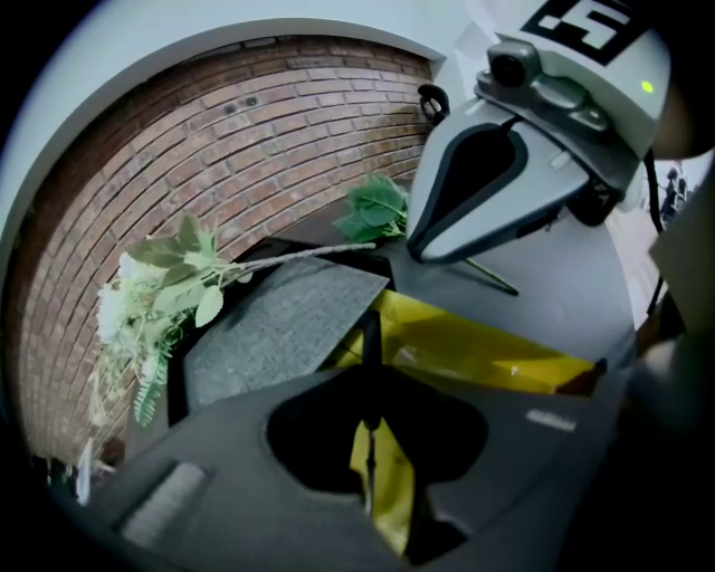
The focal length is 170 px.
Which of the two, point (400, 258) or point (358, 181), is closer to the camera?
point (400, 258)

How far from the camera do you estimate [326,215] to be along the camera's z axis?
0.528 m

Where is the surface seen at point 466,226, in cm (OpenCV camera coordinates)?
(5.2, -2.9, 7.6)

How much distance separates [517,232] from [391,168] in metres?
0.846

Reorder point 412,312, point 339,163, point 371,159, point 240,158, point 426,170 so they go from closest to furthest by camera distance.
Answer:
1. point 426,170
2. point 412,312
3. point 240,158
4. point 339,163
5. point 371,159

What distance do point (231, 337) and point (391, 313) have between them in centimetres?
15.2

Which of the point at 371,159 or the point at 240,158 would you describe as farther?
the point at 371,159

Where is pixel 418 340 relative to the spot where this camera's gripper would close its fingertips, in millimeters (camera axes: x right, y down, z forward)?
(40, -3, 33)

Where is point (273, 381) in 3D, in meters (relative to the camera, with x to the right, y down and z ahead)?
(-0.057, 0.062, 0.090)

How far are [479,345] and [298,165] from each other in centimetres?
67.3

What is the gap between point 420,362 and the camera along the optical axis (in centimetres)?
12.9

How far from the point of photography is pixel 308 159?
50.2 cm

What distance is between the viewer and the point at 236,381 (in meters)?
0.094

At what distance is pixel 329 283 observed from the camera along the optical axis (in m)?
0.146

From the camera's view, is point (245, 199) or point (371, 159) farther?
point (371, 159)

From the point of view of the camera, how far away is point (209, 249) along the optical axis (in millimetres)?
110

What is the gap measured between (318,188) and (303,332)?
615 mm

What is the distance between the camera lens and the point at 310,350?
10.1 cm

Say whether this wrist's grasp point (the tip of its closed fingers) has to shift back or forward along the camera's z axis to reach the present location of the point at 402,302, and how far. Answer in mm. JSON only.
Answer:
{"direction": "forward", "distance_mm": 24}

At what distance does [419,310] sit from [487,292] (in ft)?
0.337

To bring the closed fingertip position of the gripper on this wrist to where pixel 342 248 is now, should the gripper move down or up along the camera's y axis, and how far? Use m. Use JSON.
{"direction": "up", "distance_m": 0.083}

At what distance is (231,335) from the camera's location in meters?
0.130

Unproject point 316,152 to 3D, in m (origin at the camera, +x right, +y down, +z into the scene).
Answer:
(-0.171, -0.473, 0.506)

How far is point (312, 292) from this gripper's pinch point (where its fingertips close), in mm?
78

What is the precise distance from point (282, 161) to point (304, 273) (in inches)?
20.82

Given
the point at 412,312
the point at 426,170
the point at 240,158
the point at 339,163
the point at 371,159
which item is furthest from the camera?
the point at 371,159

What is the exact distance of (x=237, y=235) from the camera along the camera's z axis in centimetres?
46.5
